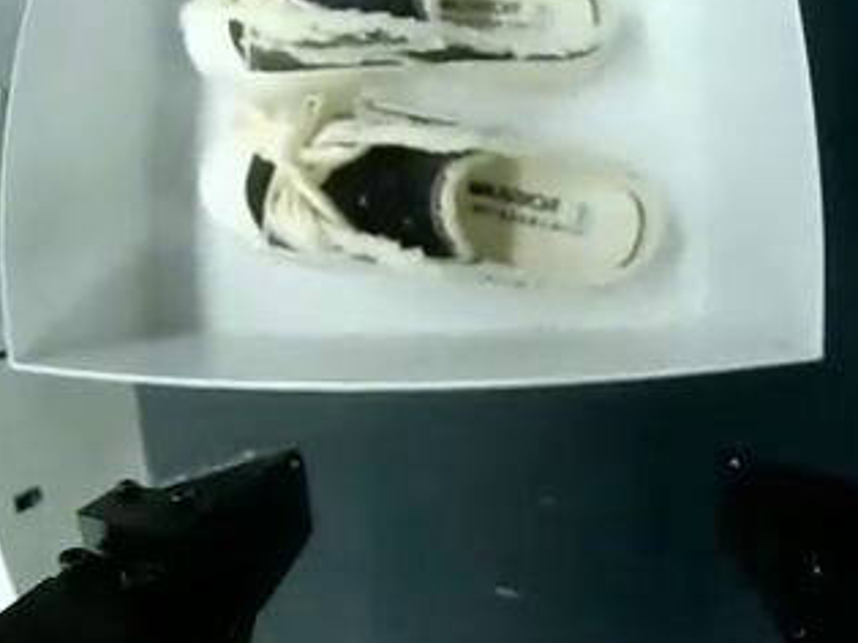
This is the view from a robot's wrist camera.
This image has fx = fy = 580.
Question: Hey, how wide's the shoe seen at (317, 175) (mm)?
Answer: ~66 millimeters

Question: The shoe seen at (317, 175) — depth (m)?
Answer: ~0.269 meters

